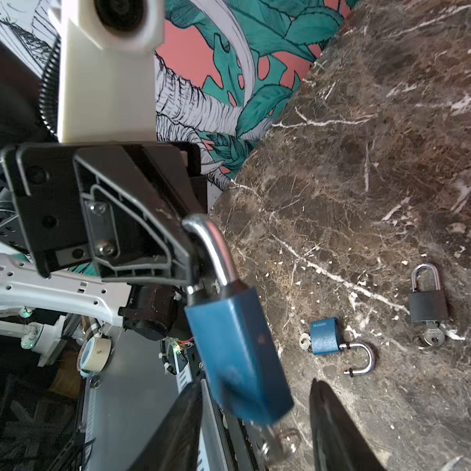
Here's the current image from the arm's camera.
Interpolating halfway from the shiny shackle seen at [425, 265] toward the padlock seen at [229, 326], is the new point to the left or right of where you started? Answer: left
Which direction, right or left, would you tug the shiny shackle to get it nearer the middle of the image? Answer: left
